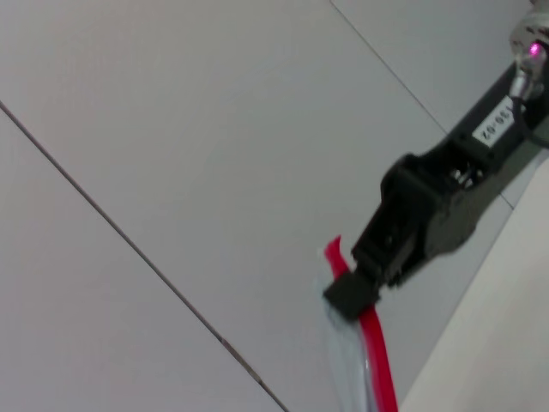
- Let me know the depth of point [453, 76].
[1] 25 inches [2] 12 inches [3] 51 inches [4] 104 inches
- 1
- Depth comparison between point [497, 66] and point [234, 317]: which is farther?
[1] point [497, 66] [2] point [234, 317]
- 1
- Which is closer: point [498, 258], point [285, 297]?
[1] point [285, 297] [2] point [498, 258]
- 1
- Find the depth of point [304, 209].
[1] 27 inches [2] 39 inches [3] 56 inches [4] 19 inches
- 4
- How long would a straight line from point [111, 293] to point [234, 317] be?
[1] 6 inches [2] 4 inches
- 2
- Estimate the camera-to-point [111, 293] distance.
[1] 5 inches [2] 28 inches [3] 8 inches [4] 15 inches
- 4
